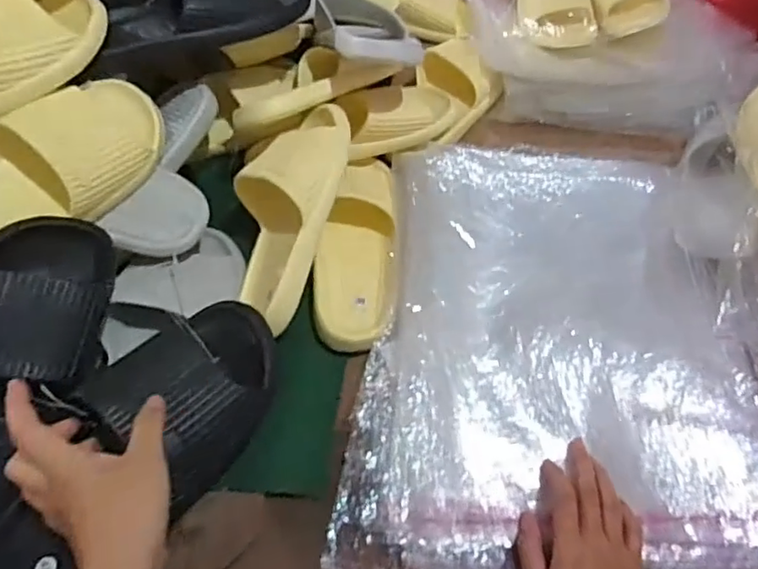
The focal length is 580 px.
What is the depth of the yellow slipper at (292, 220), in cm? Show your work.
Edges: (339, 107), (266, 322)
True span across the view ≈ 22.8 cm
Apparent span = √((339 − 266)² + (322 − 107)²) = 227 px
Distance from the camera = focal length × true span ÷ apparent span = 580 × 22.8 ÷ 227 = 58.3 cm
